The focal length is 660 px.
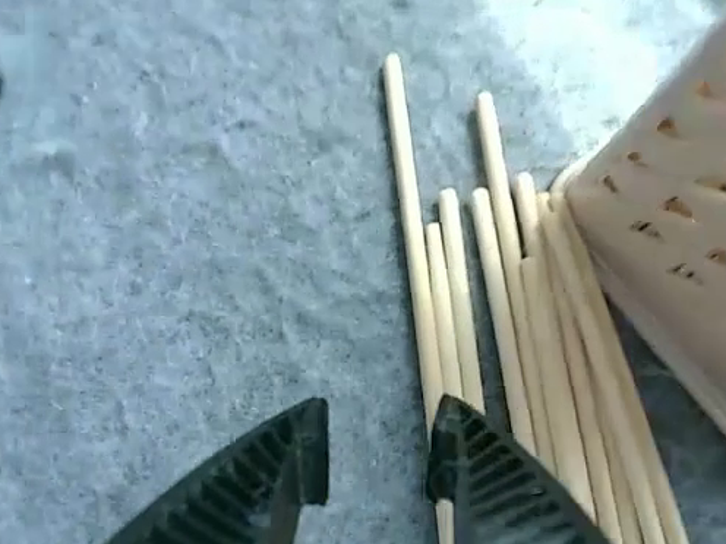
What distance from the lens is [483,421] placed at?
0.12 meters

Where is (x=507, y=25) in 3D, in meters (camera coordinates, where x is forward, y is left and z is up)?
(0.234, -0.050, 0.086)

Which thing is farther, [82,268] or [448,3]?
[448,3]

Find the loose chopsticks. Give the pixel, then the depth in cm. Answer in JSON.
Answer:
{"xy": [499, 294], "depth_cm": 19.3}

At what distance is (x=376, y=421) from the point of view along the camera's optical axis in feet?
0.60

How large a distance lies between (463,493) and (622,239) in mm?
113

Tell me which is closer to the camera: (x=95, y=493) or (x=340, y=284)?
(x=95, y=493)

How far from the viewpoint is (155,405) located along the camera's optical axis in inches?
7.10

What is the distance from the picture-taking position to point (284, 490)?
0.342ft

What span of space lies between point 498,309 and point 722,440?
3.03 inches

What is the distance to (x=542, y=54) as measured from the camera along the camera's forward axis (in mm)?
231

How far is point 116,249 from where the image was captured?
193 mm

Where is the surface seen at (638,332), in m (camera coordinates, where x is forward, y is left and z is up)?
(0.199, -0.083, -0.018)

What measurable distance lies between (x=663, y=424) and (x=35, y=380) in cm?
17.8

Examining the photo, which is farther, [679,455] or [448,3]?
[448,3]

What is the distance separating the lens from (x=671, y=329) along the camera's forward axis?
7.49 inches

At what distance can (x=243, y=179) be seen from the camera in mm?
204

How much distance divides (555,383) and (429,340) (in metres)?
0.04
